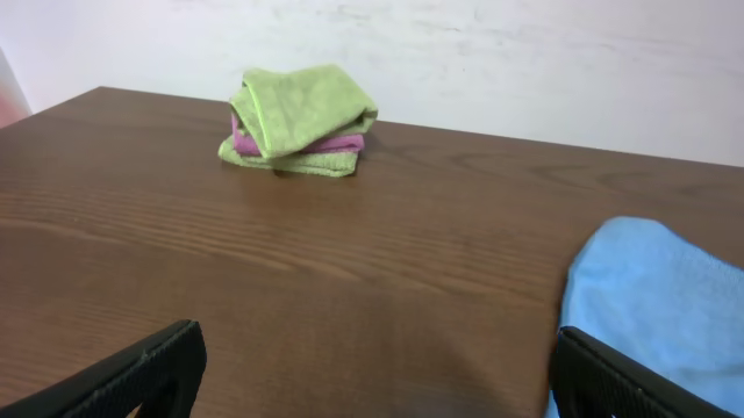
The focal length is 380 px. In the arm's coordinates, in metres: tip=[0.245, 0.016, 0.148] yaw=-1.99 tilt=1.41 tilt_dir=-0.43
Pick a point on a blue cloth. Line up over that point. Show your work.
Blue cloth: at (655, 295)
Where the gripper would land: below the picture
Offset right in the picture ≈ 0.270 m
Offset up in the picture ≈ 0.177 m
Picture right, in the arm's axes = (cos(yaw), sin(yaw)) = (cos(-1.99), sin(-1.99)) = (-0.407, -0.913)
Picture up, in the arm's axes = (-sin(yaw), cos(yaw)) = (0.913, -0.407)
Move = offset right × picture right + offset up × picture up = 0.270 × (-0.407, -0.913) + 0.177 × (0.913, -0.407) = (0.052, -0.319) m
Goal = tip + move = (0.245, 0.016) + (0.052, -0.319) = (0.297, -0.303) m
Distance to move = √(0.052² + (-0.319)²) = 0.323 m
Lined up already (within 0.02 m)? 0.323 ≥ 0.02, so no
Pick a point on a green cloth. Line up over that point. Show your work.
Green cloth: at (306, 105)
Where the gripper would land: below the picture
Offset right in the picture ≈ -0.077 m
Offset up in the picture ≈ 0.379 m
Picture right, in the arm's axes = (cos(yaw), sin(yaw)) = (cos(-1.99), sin(-1.99)) = (-0.407, -0.913)
Picture up, in the arm's axes = (-sin(yaw), cos(yaw)) = (0.913, -0.407)
Move = offset right × picture right + offset up × picture up = -0.077 × (-0.407, -0.913) + 0.379 × (0.913, -0.407) = (0.377, -0.084) m
Goal = tip + move = (0.245, 0.016) + (0.377, -0.084) = (0.622, -0.068) m
Distance to move = √(0.377² + (-0.084)²) = 0.386 m
Lined up already (within 0.02 m)? 0.386 ≥ 0.02, so no
